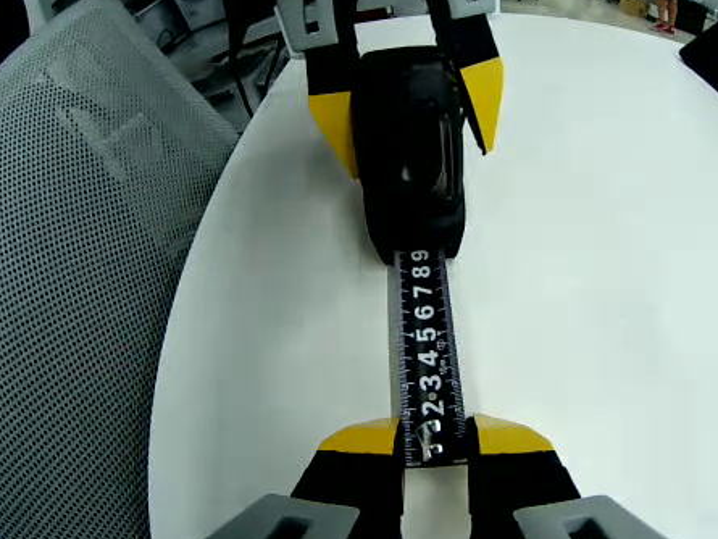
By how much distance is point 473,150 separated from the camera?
0.670 feet

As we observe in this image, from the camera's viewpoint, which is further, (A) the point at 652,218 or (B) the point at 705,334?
(A) the point at 652,218

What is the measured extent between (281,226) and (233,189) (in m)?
0.07

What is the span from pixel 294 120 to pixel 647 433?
318 millimetres

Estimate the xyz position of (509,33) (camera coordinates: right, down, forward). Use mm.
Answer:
(171, -295, 319)

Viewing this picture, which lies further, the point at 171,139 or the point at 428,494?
the point at 171,139

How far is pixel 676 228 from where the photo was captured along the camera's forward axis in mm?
139

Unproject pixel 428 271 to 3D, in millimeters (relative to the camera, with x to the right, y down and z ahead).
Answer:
(30, 1, 148)

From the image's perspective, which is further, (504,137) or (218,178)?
(218,178)

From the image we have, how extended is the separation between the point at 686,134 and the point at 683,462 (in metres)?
0.27

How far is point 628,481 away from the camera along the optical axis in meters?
0.09

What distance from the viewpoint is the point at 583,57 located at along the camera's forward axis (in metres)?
0.27

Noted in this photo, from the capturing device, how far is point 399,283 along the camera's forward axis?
148 millimetres

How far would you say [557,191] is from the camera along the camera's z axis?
0.566ft

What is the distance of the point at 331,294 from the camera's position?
168 mm

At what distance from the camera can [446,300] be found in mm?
139

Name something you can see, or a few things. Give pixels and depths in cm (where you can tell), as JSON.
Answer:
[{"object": "grey mesh chair", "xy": [42, 283]}, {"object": "black tape measure case", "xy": [412, 160], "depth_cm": 12.3}]

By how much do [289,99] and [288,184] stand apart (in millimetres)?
131
